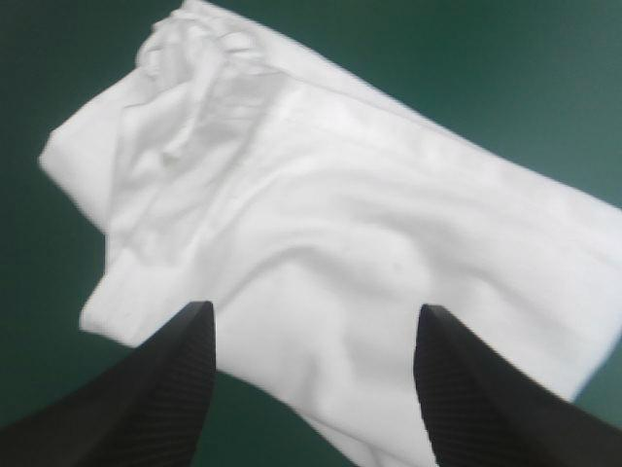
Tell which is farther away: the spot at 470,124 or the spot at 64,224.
the spot at 64,224
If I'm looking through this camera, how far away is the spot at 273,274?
26.3cm
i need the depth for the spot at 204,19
30.1cm
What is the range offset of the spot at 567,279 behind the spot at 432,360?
10.7cm
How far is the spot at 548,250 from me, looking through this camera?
21.7cm
